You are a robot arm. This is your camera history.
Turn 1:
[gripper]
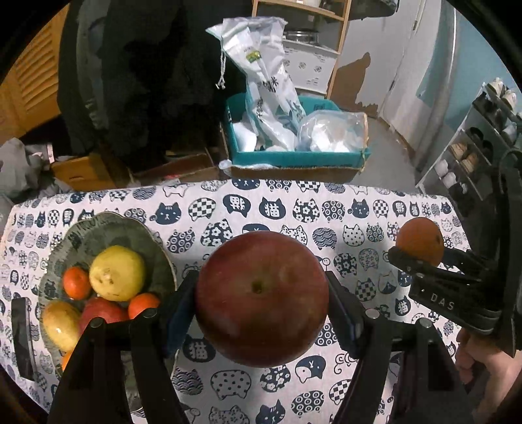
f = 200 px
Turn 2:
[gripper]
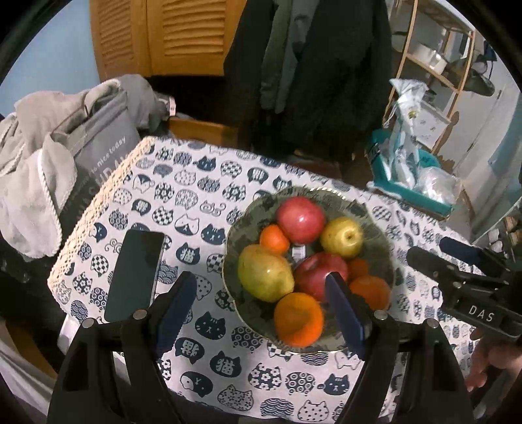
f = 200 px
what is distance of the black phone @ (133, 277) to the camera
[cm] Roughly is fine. 24 centimeters
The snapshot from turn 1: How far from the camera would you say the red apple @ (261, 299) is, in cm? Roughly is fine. 8 centimeters
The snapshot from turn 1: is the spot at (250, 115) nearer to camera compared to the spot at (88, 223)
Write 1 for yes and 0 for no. 0
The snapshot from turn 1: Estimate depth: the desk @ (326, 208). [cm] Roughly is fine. 29 centimeters
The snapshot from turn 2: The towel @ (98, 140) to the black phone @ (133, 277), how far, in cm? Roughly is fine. 31 centimeters
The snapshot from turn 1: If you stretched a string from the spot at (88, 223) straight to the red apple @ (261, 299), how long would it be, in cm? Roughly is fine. 29 centimeters
